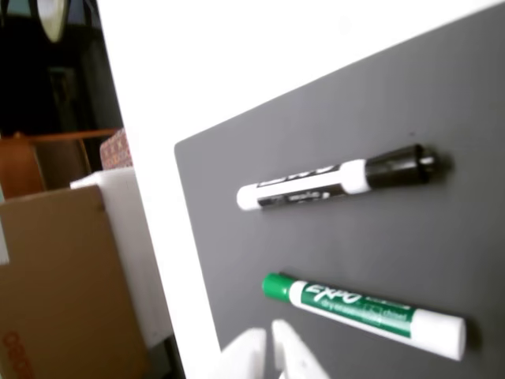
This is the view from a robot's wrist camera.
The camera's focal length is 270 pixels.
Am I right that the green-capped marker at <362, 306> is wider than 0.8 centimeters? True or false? true
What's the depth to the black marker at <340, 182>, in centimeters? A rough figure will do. It's about 14 centimeters away.
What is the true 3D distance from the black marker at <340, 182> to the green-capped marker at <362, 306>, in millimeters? It's about 69 millimeters.
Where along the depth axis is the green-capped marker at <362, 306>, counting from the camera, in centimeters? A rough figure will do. Its depth is about 15 centimeters.
